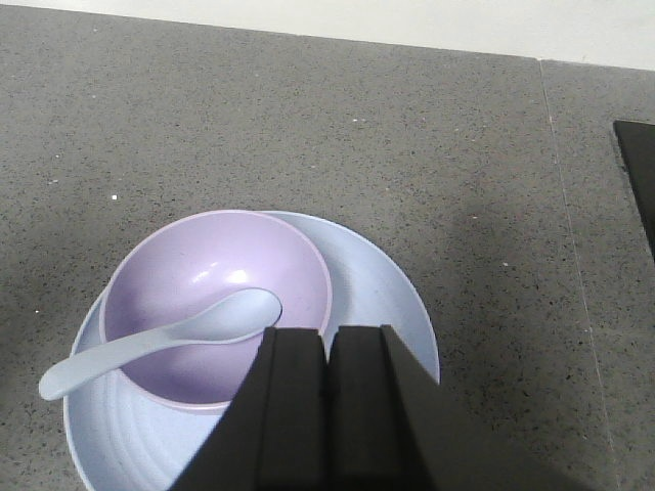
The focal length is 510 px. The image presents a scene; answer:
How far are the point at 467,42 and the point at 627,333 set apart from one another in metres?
0.355

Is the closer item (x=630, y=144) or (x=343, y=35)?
(x=630, y=144)

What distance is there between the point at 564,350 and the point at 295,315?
0.184 m

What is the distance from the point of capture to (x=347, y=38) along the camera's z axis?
58.7 centimetres

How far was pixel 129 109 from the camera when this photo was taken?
0.499 metres

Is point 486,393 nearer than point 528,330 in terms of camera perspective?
Yes

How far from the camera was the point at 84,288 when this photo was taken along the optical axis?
0.368 meters

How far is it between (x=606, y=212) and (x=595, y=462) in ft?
0.688

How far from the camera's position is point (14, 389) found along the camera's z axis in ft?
1.055

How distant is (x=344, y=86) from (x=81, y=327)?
1.125 ft

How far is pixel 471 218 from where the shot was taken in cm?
41.9

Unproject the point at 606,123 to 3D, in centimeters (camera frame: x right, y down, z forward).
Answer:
(26.9, -10.3, 50.0)

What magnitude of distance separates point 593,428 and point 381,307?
0.147 meters

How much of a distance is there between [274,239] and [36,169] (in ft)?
0.816

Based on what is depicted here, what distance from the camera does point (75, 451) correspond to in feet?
0.909

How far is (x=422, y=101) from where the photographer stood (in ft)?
1.691

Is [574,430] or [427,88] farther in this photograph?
[427,88]

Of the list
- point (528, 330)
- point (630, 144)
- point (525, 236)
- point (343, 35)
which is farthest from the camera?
point (343, 35)

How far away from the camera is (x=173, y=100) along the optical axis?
1.671ft

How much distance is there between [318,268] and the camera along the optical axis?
31.7cm

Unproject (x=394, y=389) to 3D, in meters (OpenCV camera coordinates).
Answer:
(0.011, 0.028, 0.088)

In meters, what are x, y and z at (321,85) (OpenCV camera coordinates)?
(-0.008, -0.150, 0.530)

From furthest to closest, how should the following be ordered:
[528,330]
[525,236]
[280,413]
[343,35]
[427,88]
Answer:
[343,35], [427,88], [525,236], [528,330], [280,413]
